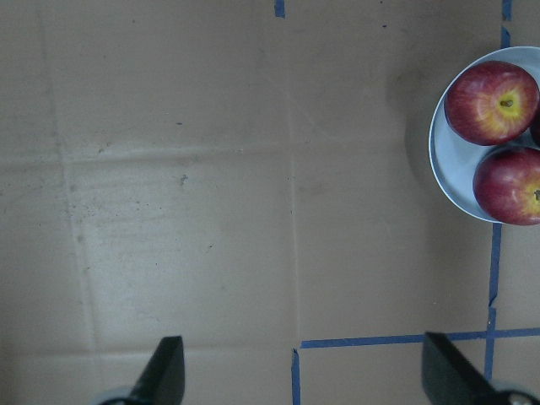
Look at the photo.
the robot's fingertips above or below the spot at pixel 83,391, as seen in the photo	Above.
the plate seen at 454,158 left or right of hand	Right.
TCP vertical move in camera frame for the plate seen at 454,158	Up.
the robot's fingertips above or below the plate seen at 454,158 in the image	Below.
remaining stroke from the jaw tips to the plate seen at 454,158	10.9 inches.
